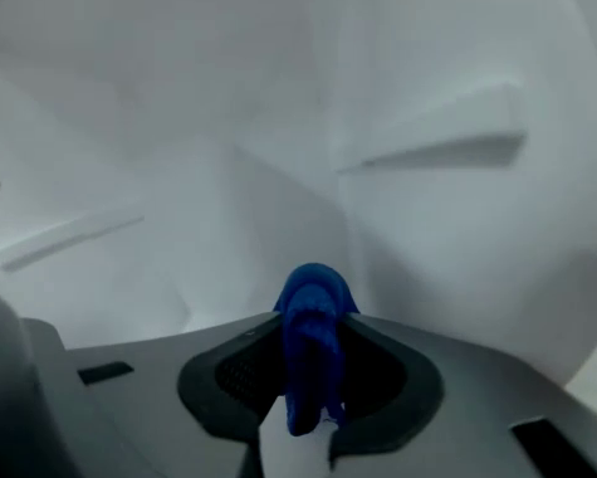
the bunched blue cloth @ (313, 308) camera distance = 4 inches
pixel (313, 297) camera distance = 4 inches
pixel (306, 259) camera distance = 7 inches
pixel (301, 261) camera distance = 7 inches
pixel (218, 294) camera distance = 7 inches
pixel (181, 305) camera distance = 7 inches
